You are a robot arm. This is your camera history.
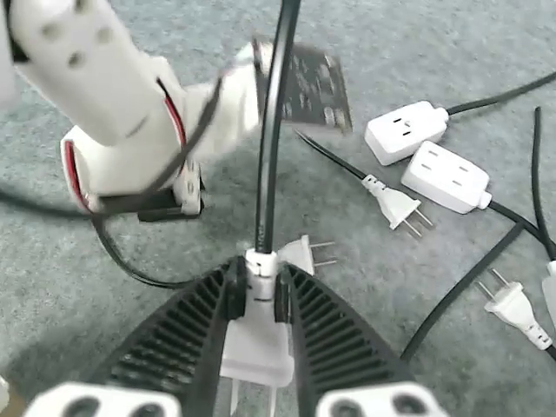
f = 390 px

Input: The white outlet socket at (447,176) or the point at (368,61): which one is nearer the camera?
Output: the white outlet socket at (447,176)
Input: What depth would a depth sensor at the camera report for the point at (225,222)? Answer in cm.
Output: 26.3 cm
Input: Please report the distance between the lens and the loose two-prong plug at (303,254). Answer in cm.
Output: 24.0 cm
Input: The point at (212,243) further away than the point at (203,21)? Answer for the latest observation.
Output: no
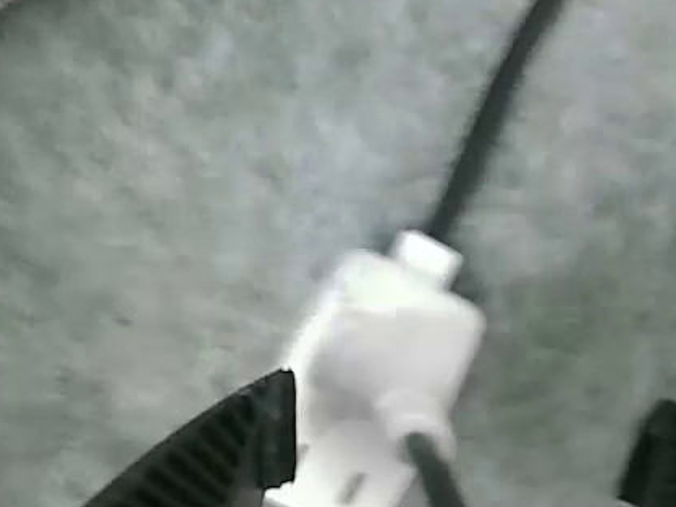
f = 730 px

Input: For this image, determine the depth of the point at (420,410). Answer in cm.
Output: 11.8 cm
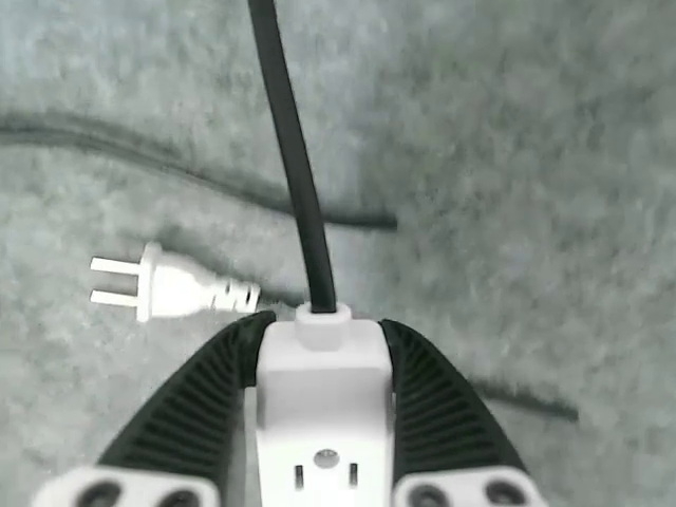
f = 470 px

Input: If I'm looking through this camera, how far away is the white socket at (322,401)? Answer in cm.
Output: 10.4 cm
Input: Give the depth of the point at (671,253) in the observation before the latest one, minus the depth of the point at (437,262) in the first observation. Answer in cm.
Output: -10.8 cm
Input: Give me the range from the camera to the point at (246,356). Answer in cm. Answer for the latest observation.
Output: 11.0 cm
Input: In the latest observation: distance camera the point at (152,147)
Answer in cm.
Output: 14.7 cm
